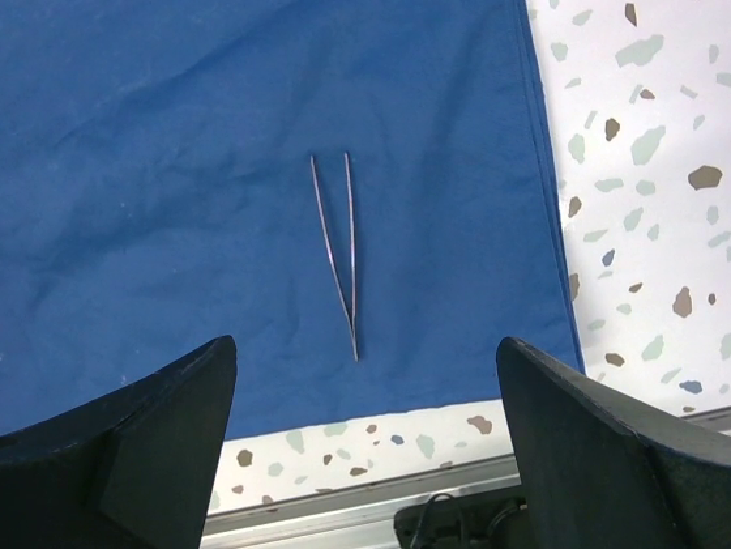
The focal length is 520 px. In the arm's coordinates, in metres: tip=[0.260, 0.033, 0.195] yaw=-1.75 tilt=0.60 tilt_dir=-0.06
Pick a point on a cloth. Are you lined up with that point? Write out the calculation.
Cloth: pixel (139, 115)
Spot straight below the gripper: (391, 239)
Offset right in the picture ~ -0.149 m
Offset up in the picture ~ 0.073 m
Picture right, in the arm's axes = (cos(yaw), sin(yaw)) = (cos(-1.75), sin(-1.75)) = (-0.178, -0.984)
Picture up, in the arm's axes = (-sin(yaw), cos(yaw)) = (0.984, -0.178)
Move = offset right * picture right + offset up * picture up = -0.149 * (-0.178, -0.984) + 0.073 * (0.984, -0.178) = (0.098, 0.134) m
New position = tip + move = (0.260, 0.033) + (0.098, 0.134) = (0.358, 0.167) m
Distance to move = sqrt(0.098**2 + 0.134**2) = 0.166 m
Lined up (within 0.02 m)? 0.166 >= 0.02, so no
